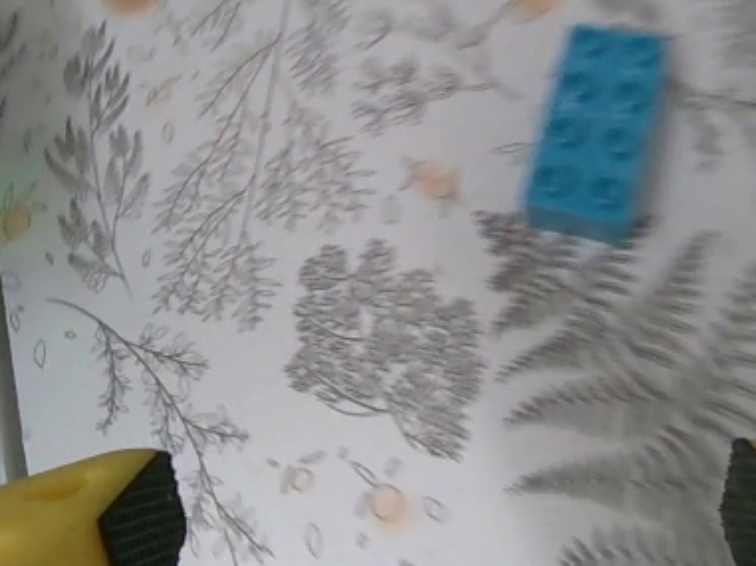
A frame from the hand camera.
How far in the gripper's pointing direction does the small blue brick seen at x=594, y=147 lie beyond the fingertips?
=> 142 mm.
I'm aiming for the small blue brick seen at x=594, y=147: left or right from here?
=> Right.
